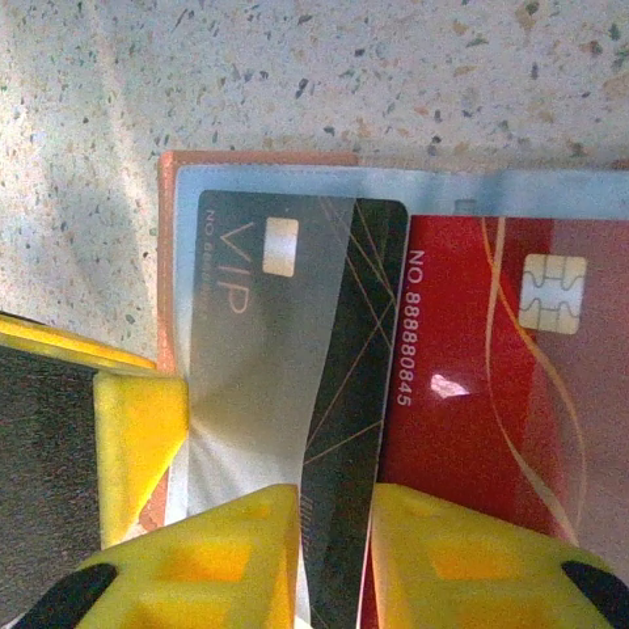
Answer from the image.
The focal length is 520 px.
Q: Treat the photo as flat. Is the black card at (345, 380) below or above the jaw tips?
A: above
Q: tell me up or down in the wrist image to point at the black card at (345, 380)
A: up
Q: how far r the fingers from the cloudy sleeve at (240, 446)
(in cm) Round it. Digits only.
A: 3
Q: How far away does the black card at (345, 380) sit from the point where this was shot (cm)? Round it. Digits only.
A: 9
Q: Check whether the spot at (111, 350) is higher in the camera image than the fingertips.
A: yes
